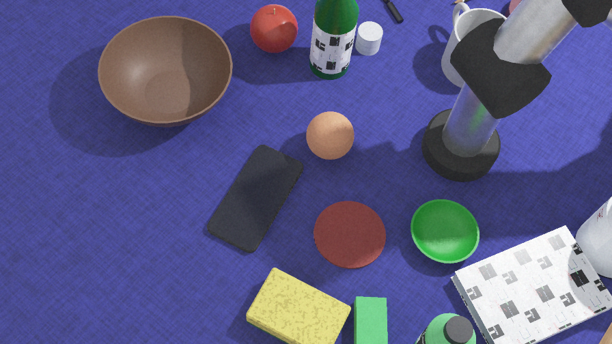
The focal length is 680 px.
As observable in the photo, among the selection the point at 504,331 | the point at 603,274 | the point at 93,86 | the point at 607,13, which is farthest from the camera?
the point at 93,86

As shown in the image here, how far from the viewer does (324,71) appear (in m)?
1.009

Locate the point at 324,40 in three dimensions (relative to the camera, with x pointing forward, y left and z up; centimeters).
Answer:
(95.0, -2.5, 18.4)

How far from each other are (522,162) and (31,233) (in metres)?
0.683

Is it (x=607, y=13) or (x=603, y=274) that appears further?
(x=603, y=274)

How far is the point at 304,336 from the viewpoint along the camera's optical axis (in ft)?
2.657

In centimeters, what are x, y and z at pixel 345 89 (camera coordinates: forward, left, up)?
(101.9, -6.0, 12.4)

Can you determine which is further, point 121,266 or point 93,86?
point 93,86

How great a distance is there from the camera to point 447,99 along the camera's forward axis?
102.2cm

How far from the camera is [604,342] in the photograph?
177.8cm

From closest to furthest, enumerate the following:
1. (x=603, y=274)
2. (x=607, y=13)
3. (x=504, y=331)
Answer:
(x=607, y=13), (x=504, y=331), (x=603, y=274)

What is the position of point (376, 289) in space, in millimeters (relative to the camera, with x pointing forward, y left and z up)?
(873, -91, -152)

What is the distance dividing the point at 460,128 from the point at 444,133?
1.83 inches

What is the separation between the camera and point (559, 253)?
0.888 metres

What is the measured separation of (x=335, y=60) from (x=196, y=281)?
372 millimetres

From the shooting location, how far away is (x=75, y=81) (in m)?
0.996

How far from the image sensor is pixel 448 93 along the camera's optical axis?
102.6 cm

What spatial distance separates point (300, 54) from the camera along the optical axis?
3.428ft

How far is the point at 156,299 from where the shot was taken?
850 mm

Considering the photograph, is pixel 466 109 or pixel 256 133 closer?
pixel 466 109

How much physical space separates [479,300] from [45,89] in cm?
67.5

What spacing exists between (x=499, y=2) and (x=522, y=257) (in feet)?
1.512

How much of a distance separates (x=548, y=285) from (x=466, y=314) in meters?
0.111
